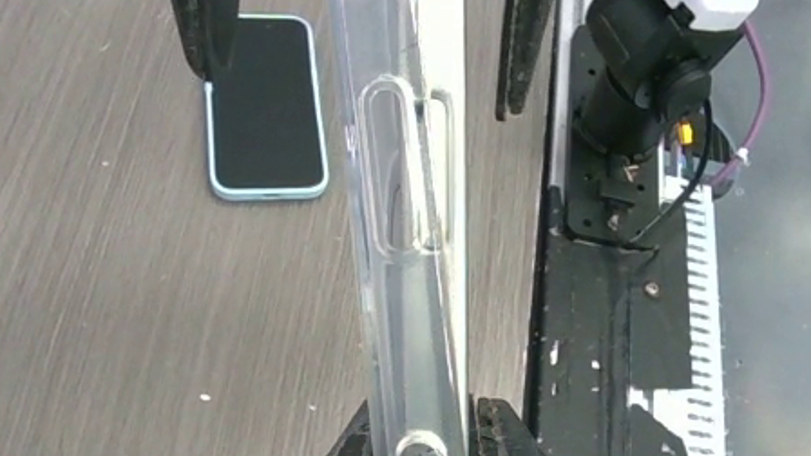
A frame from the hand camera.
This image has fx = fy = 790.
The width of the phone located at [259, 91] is 8 centimeters.
